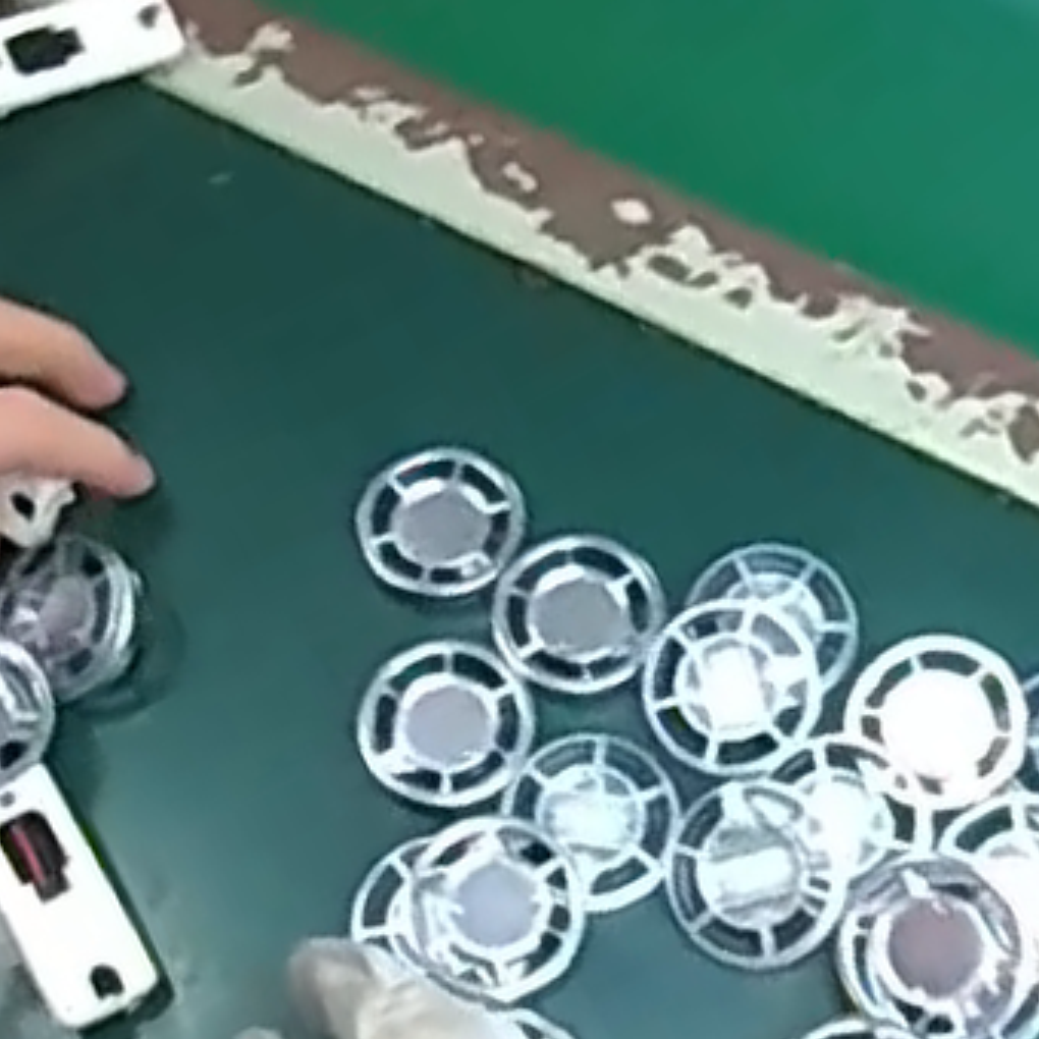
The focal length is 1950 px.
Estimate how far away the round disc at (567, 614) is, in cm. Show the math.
Edge pixels: (491, 614), (664, 614)
Real size ≈ 4.1 cm
Size in pixels = 664 - 491 = 173 px
Depth = focal length * real size / size in pixels = 1950 * 4.1 / 173 = 46.2 cm
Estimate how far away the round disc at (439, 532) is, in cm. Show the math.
Edge pixels: (353, 523), (526, 523)
Real size ≈ 4.2 cm
Size in pixels = 526 - 353 = 173 px
Depth = focal length * real size / size in pixels = 1950 * 4.2 / 173 = 47.3 cm
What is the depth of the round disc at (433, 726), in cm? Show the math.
Edge pixels: (354, 725), (536, 725)
Real size ≈ 4.2 cm
Size in pixels = 536 - 354 = 182 px
Depth = focal length * real size / size in pixels = 1950 * 4.2 / 182 = 45.0 cm
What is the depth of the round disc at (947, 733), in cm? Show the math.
Edge pixels: (878, 653), (1012, 776)
Real size ≈ 4.1 cm
Size in pixels = sqrt((1012 - 878)^2 + (776 - 653)^2) = 182 px
Depth = focal length * real size / size in pixels = 1950 * 4.1 / 182 = 43.9 cm
